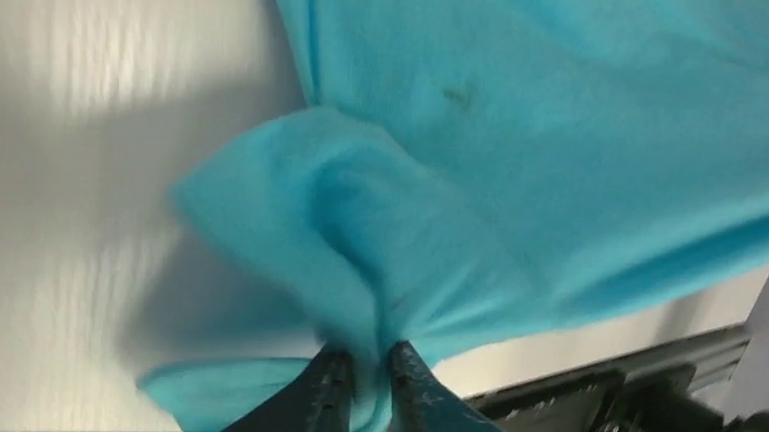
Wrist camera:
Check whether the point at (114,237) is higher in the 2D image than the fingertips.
yes

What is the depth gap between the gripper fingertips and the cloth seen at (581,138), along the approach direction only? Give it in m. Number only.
0.103

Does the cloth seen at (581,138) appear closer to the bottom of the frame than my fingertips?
no

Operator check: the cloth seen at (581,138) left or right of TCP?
right

